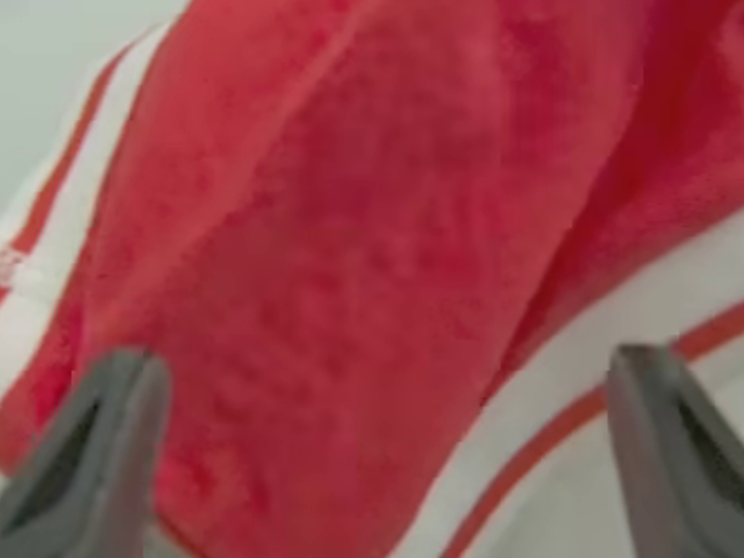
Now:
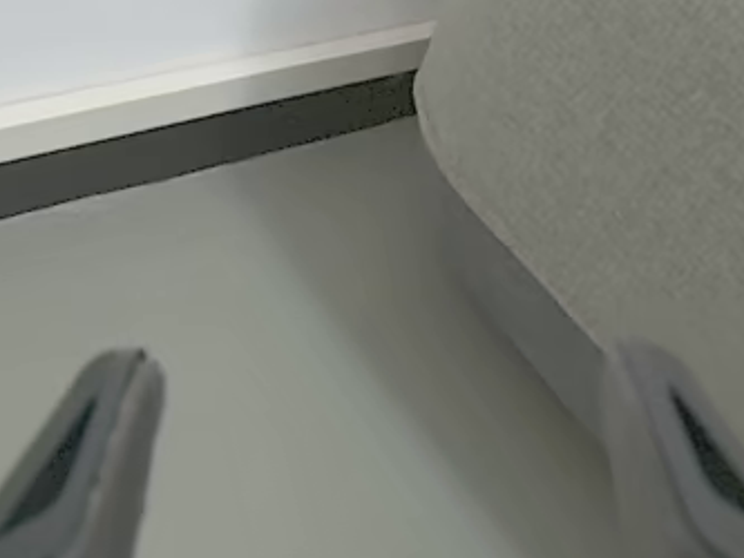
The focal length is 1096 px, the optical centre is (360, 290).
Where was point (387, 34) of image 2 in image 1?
hidden
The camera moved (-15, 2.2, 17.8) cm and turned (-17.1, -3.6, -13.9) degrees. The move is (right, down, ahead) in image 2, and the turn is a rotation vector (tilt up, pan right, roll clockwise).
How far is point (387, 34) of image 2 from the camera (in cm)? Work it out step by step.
In image 1: hidden, so can't triangulate
Depth by eye ≈ 66.0 cm
